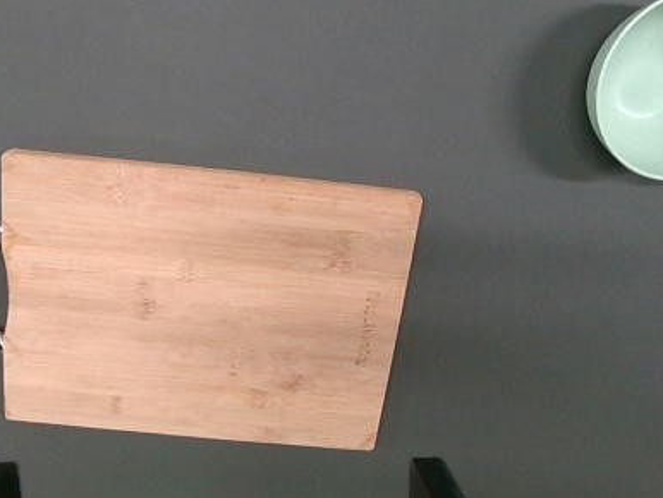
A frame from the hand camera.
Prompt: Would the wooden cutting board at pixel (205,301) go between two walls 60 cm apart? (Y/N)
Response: Y

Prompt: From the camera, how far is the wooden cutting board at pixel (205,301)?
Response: 55.5 cm

